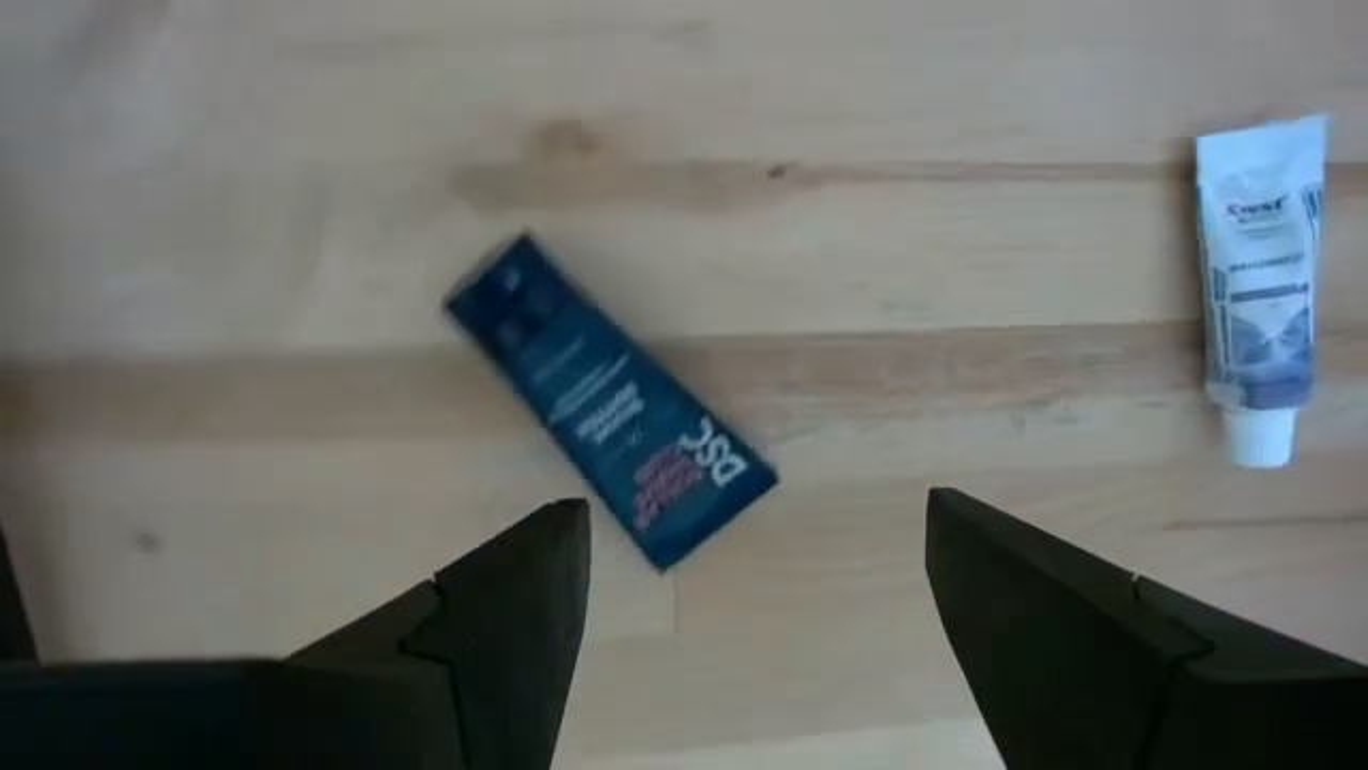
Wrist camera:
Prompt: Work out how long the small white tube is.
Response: approx. 10.3 centimetres

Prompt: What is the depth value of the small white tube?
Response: approx. 19.8 centimetres

